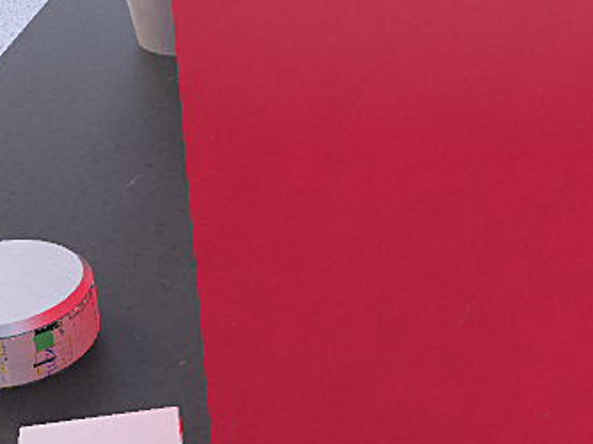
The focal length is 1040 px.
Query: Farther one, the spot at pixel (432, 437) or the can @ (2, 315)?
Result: The can @ (2, 315)
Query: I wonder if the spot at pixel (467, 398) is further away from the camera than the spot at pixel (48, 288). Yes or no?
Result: No
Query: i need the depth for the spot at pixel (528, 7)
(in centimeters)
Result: Approximately 28.1 cm
